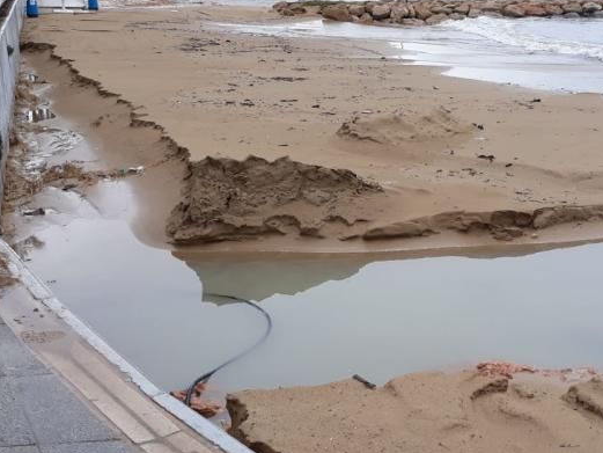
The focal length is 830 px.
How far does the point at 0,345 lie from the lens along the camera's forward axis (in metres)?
3.87

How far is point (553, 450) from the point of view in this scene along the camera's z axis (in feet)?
12.7

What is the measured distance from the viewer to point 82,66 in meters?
16.2

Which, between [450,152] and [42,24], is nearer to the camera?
[450,152]

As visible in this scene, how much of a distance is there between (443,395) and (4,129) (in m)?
7.90

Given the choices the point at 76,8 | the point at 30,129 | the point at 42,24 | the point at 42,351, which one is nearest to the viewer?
the point at 42,351

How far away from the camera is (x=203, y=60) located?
17751 mm

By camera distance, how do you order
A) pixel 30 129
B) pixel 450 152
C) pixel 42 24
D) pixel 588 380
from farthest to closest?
pixel 42 24
pixel 30 129
pixel 450 152
pixel 588 380

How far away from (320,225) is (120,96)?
633cm

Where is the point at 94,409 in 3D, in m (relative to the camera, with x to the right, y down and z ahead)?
(-0.78, 0.70, 3.31)

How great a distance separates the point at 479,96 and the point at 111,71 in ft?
22.1

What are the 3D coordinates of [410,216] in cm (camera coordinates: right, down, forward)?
(100, -10, 757)

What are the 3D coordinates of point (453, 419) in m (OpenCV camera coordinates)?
(0.77, 0.99, 4.19)

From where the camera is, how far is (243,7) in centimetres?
4364

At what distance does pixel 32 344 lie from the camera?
388cm

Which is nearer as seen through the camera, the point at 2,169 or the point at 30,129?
the point at 2,169

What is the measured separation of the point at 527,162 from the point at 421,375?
4.93m

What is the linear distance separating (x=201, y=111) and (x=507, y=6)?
35288mm

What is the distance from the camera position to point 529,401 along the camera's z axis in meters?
4.33

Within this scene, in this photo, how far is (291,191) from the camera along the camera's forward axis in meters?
7.83

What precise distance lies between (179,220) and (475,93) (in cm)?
778

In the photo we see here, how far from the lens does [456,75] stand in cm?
1710

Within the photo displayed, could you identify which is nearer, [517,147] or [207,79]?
[517,147]
